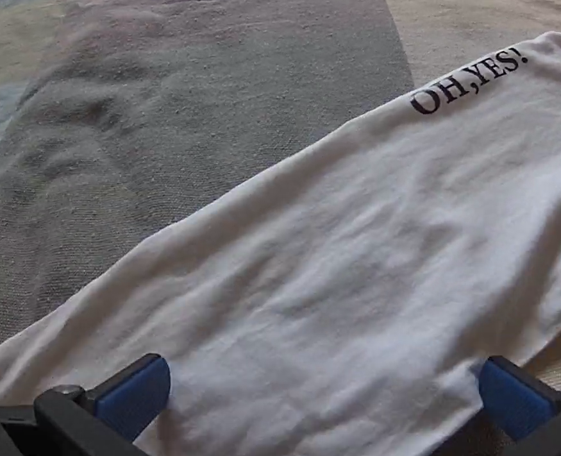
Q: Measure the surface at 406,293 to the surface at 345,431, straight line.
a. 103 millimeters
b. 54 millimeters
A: b
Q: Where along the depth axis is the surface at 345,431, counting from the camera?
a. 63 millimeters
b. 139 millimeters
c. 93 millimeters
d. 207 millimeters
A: b
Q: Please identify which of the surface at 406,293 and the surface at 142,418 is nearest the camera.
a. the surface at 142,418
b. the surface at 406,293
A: a
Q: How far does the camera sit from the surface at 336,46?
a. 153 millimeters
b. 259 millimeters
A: b
